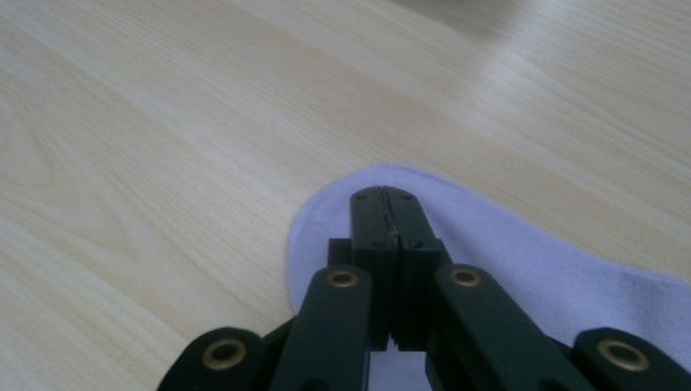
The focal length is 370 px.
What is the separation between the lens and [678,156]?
0.17m

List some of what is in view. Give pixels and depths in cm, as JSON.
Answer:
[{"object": "lilac sock", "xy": [532, 261], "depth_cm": 14.2}]

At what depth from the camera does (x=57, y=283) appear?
0.13 meters

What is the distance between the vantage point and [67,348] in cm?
12.2

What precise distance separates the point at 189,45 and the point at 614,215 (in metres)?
0.21

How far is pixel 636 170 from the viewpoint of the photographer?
0.552 feet

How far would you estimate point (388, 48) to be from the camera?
7.69 inches

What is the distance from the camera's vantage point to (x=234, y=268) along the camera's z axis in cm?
13.8

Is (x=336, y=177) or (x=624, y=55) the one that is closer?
(x=336, y=177)

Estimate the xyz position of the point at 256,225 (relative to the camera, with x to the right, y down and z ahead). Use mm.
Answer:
(-35, 12, 146)

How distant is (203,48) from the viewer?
189 mm

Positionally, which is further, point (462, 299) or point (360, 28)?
point (360, 28)

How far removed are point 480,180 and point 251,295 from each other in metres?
0.10

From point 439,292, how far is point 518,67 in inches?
6.76

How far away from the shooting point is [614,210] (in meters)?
0.16

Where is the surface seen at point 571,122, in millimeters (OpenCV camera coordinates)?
(110, -35, 179)

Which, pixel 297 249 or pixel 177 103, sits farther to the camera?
pixel 177 103
